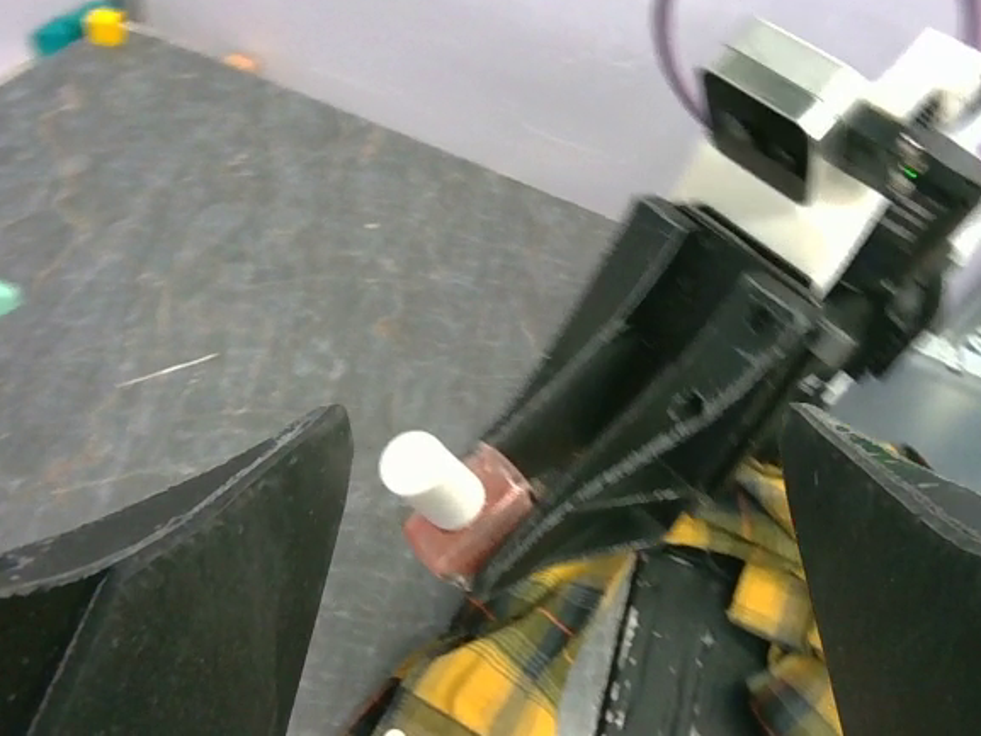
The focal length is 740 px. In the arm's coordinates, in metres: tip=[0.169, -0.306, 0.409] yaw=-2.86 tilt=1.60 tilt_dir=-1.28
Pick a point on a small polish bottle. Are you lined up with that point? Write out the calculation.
Small polish bottle: pixel (471, 498)
Where the gripper would land if lowered vertically: (501, 569)
Offset right in the image ≈ -0.013 m
Offset up in the image ≈ 0.007 m
Image right, in the arm's axes = (cos(yaw), sin(yaw)) = (cos(-2.86), sin(-2.86)) = (-0.961, -0.278)
Image up, in the arm's axes = (-sin(yaw), cos(yaw)) = (0.278, -0.961)
Move = offset right * image right + offset up * image up = -0.013 * (-0.961, -0.278) + 0.007 * (0.278, -0.961) = (0.014, -0.003) m
New position = tip + move = (0.169, -0.306) + (0.014, -0.003) = (0.183, -0.309) m
Length of the move = sqrt(0.014^2 + (-0.003)^2) = 0.014 m
Lined up (within 0.02 m)? 0.014 < 0.02, so yes
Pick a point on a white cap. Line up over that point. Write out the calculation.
White cap: pixel (427, 476)
Where the gripper would land if lowered vertically: (501, 569)
Offset right in the image ≈ -0.025 m
Offset up in the image ≈ 0.001 m
Image right, in the arm's axes = (cos(yaw), sin(yaw)) = (cos(-2.86), sin(-2.86)) = (-0.961, -0.278)
Image up, in the arm's axes = (-sin(yaw), cos(yaw)) = (0.278, -0.961)
Move = offset right * image right + offset up * image up = -0.025 * (-0.961, -0.278) + 0.001 * (0.278, -0.961) = (0.024, 0.006) m
New position = tip + move = (0.169, -0.306) + (0.024, 0.006) = (0.193, -0.300) m
Length of the move = sqrt(0.024^2 + 0.006^2) = 0.025 m
Lined up already (within 0.02 m)? 0.025 >= 0.02, so no
